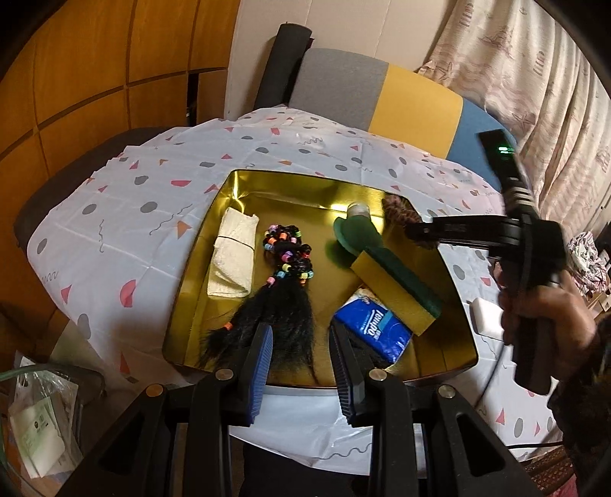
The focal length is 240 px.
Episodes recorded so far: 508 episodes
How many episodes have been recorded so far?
508 episodes
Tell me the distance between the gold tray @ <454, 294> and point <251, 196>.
30.9 cm
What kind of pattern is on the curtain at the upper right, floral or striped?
Floral
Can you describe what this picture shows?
A robot gripper faces a tray of assorted items on a table with a patterned cover, while a person's hand holds a black device on the right.
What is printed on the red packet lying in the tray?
The packet in the tray is blue and white, not red.
